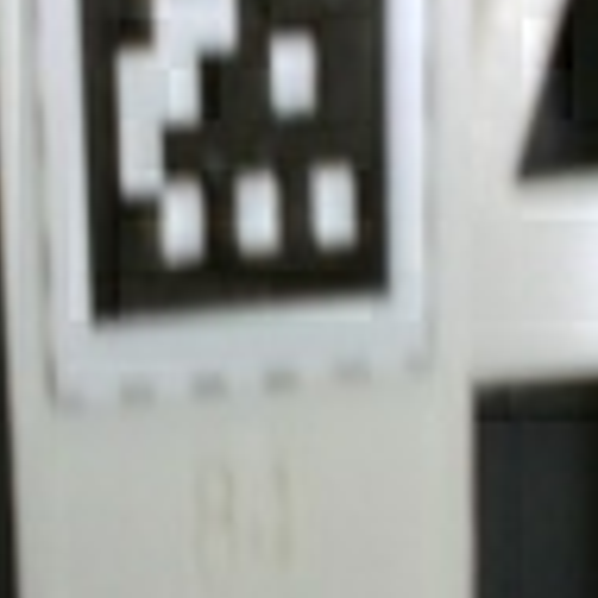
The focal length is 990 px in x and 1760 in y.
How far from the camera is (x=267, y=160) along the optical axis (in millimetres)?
65

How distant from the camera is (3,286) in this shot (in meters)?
0.09

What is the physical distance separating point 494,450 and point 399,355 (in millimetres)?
34

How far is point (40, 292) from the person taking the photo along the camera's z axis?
0.06 metres

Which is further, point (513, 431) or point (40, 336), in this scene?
point (513, 431)

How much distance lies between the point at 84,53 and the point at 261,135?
1.2 cm

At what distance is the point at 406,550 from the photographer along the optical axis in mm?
68

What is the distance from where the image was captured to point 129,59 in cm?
6.3

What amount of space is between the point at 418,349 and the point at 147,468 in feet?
0.06

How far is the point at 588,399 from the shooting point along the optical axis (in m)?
0.10

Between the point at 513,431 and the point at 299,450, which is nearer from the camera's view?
the point at 299,450

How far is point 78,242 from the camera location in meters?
0.06

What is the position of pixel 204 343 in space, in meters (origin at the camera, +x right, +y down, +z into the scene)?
(-0.006, 0.002, 0.065)

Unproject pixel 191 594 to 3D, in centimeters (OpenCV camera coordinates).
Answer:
(-0.7, 1.1, 6.6)

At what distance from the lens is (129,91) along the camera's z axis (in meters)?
0.06

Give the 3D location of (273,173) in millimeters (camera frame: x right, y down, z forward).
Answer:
(-2, -5, 65)

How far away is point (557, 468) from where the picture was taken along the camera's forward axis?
98 mm

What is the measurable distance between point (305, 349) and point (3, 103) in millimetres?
22
